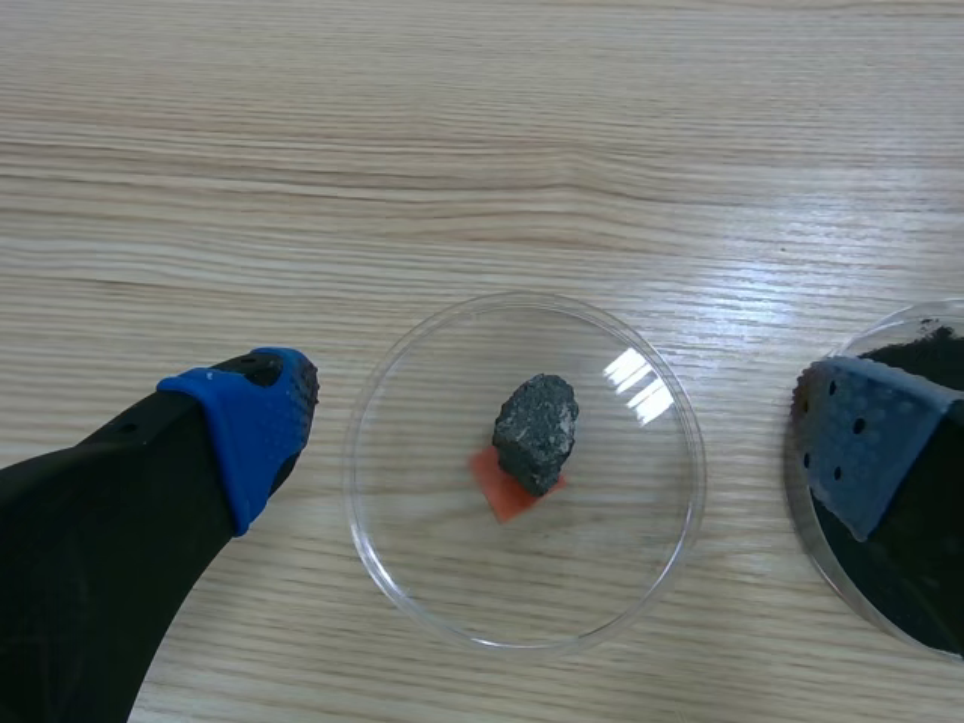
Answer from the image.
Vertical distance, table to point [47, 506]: 4.1in.
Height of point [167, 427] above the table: 3.4in.
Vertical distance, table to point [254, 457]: 2.5in.
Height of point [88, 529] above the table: 3.9in.
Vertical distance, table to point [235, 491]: 2.7in.
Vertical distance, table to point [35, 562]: 4.2in.
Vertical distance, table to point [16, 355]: 0.0in.
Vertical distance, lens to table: 6.5in.
